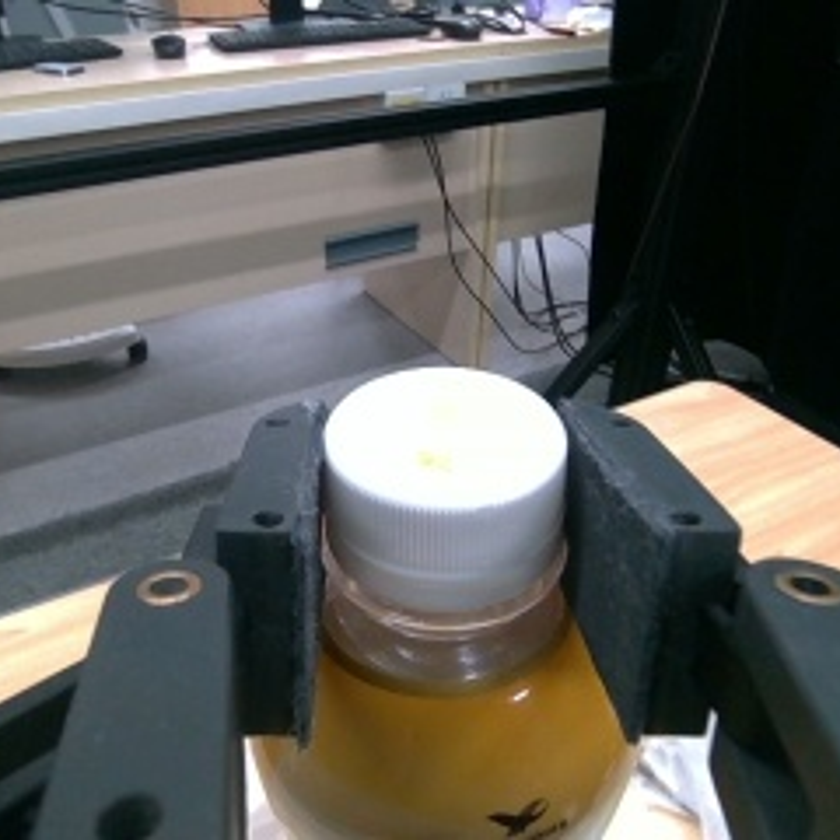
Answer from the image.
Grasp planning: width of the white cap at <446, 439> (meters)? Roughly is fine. Roughly 0.03 m.
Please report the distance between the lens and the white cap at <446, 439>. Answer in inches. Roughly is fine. Its depth is about 4 in.
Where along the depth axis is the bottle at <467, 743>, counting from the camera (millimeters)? Somewhere near 84 mm.
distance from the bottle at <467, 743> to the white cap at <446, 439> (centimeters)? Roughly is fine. Around 3 cm, point to point.
